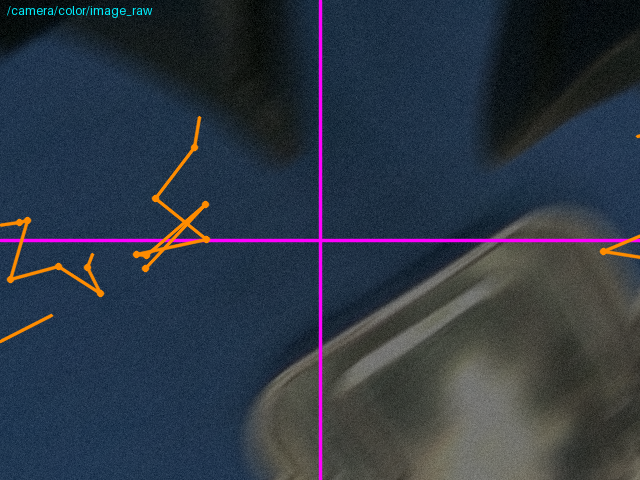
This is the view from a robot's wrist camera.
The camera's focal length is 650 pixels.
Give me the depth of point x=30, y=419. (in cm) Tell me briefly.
28.0 cm, roughly.

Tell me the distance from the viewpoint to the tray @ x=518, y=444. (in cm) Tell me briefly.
Estimated at 30.3 cm.

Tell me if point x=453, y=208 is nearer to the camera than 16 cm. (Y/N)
N.

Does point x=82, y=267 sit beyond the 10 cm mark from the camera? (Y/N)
Y.

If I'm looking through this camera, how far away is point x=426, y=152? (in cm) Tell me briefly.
Roughly 27.2 cm from the viewpoint.

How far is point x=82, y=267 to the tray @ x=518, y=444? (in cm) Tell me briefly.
Best guess: 21.2 cm.

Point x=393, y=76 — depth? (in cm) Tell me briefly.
Estimated at 26.5 cm.

